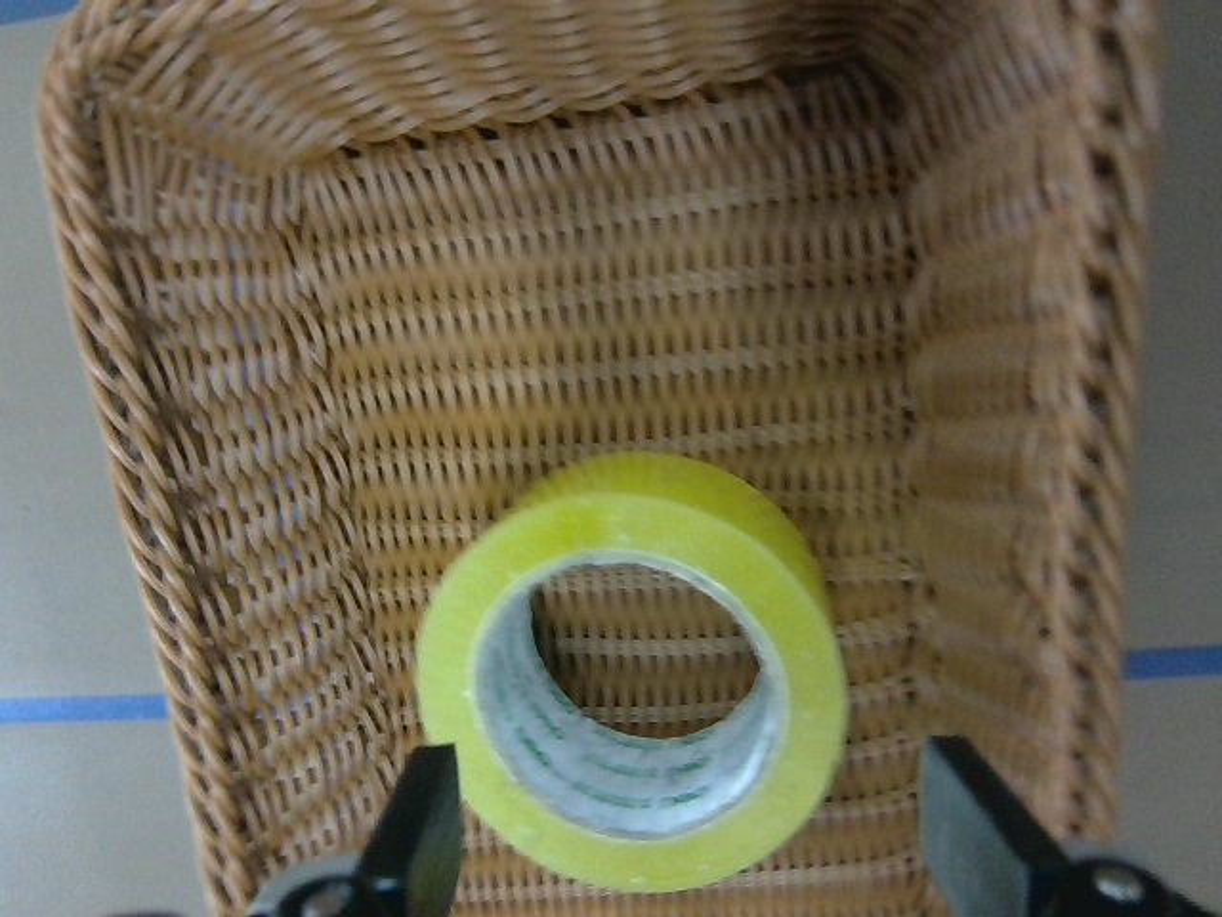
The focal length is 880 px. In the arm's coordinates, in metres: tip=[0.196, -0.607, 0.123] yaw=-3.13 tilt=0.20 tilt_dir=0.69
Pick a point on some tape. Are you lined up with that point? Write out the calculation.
Tape: at (631, 812)
Going straight down, the gripper lands at: (712, 569)
Gap right in the image ≈ -0.021 m
Gap up in the image ≈ -0.059 m
Image right, in the arm's axes = (cos(yaw), sin(yaw)) = (cos(-3.13), sin(-3.13)) = (-1.000, -0.012)
Image up, in the arm's axes = (-sin(yaw), cos(yaw)) = (0.012, -1.000)
Move = gap right · image right + gap up · image up = -0.021 · (-1.000, -0.012) + (-0.059) · (0.012, -1.000) = (0.020, 0.059) m
Goal = tip + move = (0.196, -0.607) + (0.020, 0.059) = (0.216, -0.548) m
Distance to move = √(0.020² + 0.059²) = 0.062 m
Lined up (within 0.02 m)? 0.062 ≥ 0.02, so no
